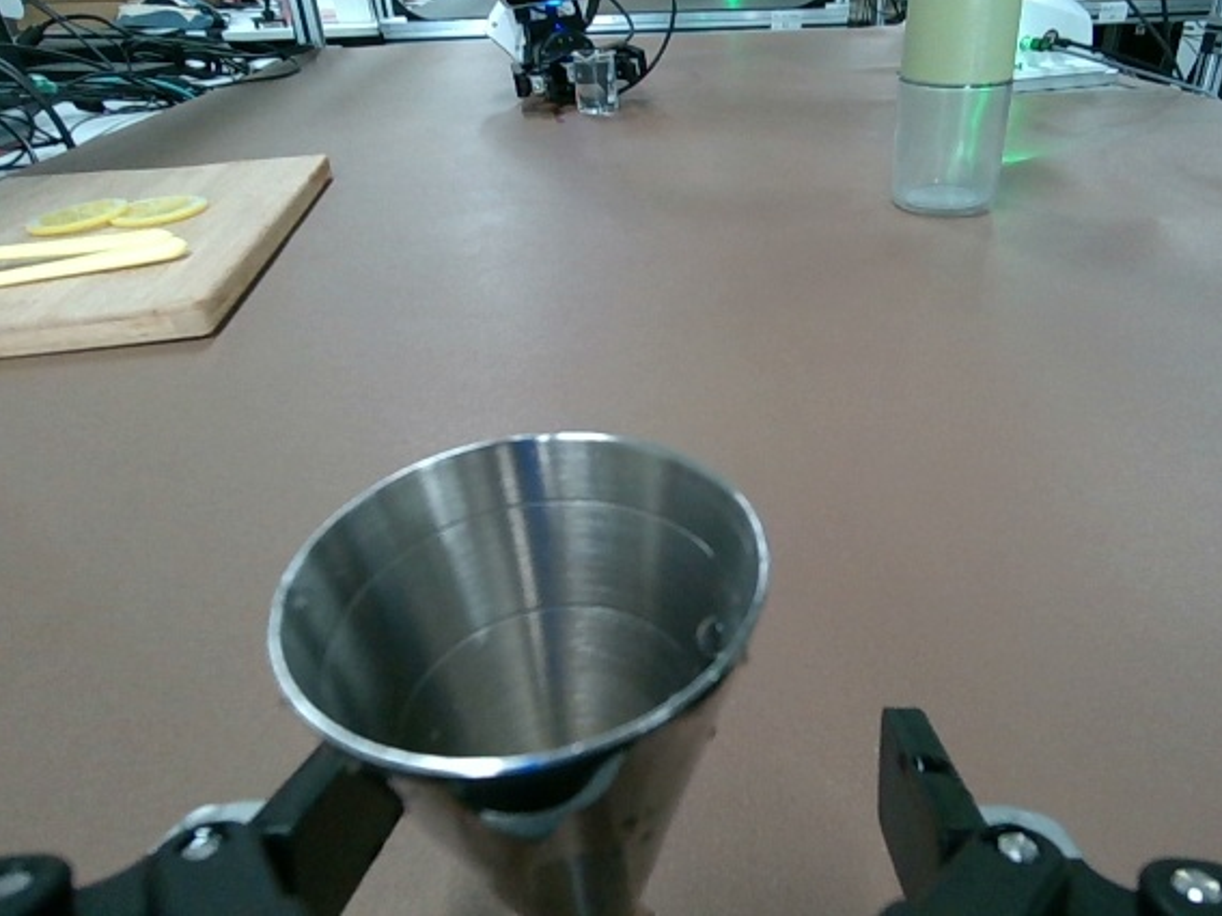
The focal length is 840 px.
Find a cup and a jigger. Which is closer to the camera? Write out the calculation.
Cup: at (593, 65), depth ≈ 89.8 cm
Jigger: at (518, 626), depth ≈ 15.5 cm
Comparison: 15.5 < 89.8
Closer to the camera: jigger
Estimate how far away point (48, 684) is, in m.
0.220
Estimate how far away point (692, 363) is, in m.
0.377
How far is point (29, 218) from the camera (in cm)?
54.5
